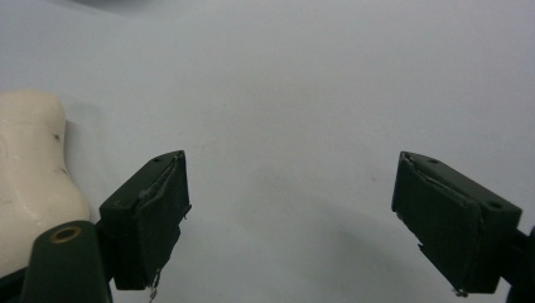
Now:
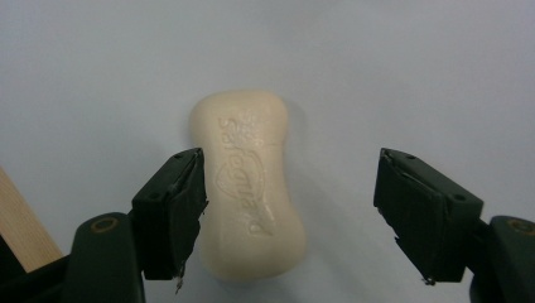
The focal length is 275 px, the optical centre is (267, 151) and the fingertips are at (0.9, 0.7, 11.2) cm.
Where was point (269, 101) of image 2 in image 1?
[26, 91]
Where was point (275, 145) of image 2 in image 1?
[31, 124]
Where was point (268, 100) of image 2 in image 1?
[25, 91]
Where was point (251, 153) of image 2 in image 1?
out of view
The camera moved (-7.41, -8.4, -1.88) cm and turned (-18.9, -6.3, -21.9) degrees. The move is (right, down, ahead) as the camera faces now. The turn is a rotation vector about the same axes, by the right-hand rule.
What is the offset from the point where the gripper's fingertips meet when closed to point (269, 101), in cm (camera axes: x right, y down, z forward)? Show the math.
Match in image 1: (26, 91)
Lens distortion: small
Without the rotation = (26, 91) rotated by (18.9, 6.3, 21.9) degrees = (95, -98)
Disparity in y = -98 - 101 = -199 px
Pixels from centre = -98 - 151 = -249 px
Depth = (focal length · move down - pixels from centre · move ahead) / disparity = (275 · (-8.4) - (-249) · (-1.88)) / (-199) = (-2310 - 468.12) / (-199) = -2778.12 / (-199) = 14.0 cm
Right of the camera = (x - centre x) · depth / focal length = (269 - 267) · 14.0 / 275 = 0.1 cm
Down from the camera = (y - centre y) · depth / focal length = (101 - 151) · 14.0 / 275 = -2.5 cm
From the fingertips = (right, down, depth) - fingertips = (0.1, -2.5, 14.0) - (0.9, 0.7, 11.2) = (-0.8, -3.2, 2.8) cm
Between the fingers? no
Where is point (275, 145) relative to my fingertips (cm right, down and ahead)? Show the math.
Match in image 1: (31, 124)
Lens distortion: small
Without the rotation = (31, 124) rotated by (18.9, 6.3, 21.9) degrees = (95, -55)
Disparity in y = -55 - 145 = -200 px
Pixels from centre = -55 - 151 = -206 px
Depth = (focal length · move down - pixels from centre · move ahead) / disparity = (275 · (-8.4) - (-206) · (-1.88)) / (-200) = (-2310 - 387.28) / (-200) = -2697.28 / (-200) = 13.5 cm
Right of the camera = (x - centre x) · depth / focal length = (275 - 267) · 13.5 / 275 = 0.4 cm
Down from the camera = (y - centre y) · depth / focal length = (145 - 151) · 13.5 / 275 = -0.3 cm
From the fingertips = (right, down, depth) - fingertips = (0.4, -0.3, 13.5) - (0.9, 0.7, 11.2) = (-0.5, -1.0, 2.3) cm
Between the fingers? no
